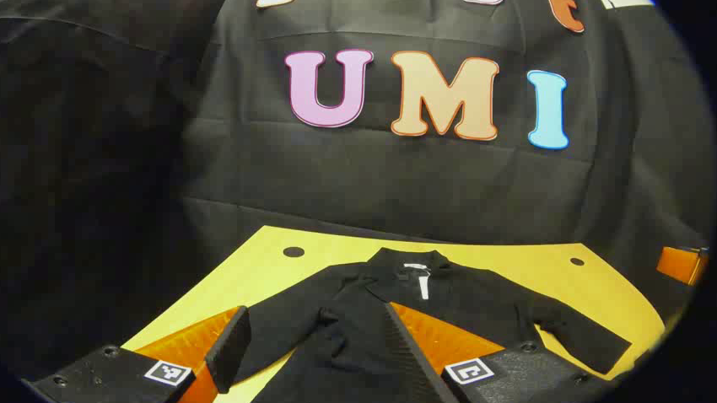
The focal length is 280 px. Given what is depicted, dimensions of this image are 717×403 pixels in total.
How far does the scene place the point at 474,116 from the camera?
0.706m

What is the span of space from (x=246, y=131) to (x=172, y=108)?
0.936 feet

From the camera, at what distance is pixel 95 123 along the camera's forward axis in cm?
33.5

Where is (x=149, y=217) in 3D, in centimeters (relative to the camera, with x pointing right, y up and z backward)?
(-62.6, -6.9, -62.8)

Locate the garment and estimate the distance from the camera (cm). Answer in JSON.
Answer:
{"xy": [360, 355], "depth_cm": 30.4}

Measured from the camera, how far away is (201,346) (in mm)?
87

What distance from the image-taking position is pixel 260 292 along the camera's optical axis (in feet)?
1.392

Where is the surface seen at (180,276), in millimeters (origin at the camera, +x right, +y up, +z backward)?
(-663, -348, -818)

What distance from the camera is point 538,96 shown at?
0.638 meters

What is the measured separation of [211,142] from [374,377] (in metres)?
0.907

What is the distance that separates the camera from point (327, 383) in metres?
0.253

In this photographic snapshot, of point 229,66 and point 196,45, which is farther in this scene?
point 229,66

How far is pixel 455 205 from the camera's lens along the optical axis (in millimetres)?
802

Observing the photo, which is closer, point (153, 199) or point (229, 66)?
point (153, 199)

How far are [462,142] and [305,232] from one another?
539 mm

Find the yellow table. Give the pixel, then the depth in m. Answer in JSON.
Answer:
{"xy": [267, 255], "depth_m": 0.554}

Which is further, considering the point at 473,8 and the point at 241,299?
the point at 473,8

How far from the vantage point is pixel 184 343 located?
8.5cm

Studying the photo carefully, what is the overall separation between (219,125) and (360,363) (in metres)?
0.900
